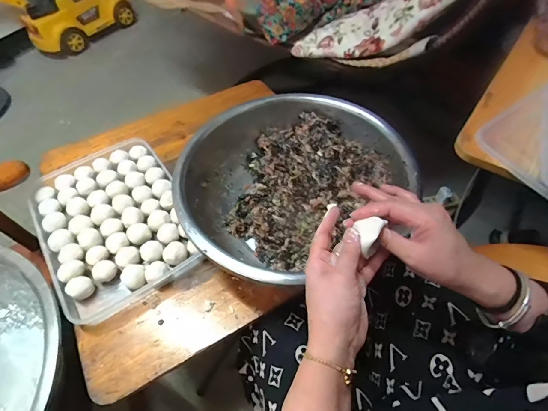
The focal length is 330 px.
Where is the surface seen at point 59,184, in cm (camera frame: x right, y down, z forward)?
(-43.0, -4.2, 66.6)

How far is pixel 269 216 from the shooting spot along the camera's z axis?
573 millimetres

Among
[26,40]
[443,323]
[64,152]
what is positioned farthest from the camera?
[26,40]

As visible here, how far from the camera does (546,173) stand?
1.408 ft

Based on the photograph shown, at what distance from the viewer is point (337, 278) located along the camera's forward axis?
31.7 cm

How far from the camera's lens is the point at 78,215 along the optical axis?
63.0 centimetres

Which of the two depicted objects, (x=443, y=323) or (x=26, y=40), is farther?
(x=26, y=40)

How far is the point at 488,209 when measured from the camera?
117.7 cm

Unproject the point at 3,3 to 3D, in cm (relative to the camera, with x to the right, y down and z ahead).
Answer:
(-147.6, -110.2, 181.5)

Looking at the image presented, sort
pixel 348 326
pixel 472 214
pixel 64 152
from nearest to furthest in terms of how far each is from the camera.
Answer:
pixel 348 326
pixel 64 152
pixel 472 214

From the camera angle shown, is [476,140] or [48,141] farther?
[48,141]

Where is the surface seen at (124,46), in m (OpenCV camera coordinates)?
(-0.940, -1.001, 2.089)

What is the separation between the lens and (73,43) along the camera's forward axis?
1.966m

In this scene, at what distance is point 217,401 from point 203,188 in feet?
2.111

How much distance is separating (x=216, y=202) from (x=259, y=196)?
84mm

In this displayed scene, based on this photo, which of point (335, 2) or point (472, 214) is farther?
point (472, 214)

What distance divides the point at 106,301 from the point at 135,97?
1541 mm

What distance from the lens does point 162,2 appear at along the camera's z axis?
1170mm

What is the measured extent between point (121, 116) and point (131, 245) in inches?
58.26

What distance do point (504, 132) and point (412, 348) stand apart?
343 millimetres

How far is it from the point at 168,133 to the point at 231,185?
25.3 centimetres

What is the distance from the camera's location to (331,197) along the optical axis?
0.558m

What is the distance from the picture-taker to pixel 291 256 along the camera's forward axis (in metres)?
0.557
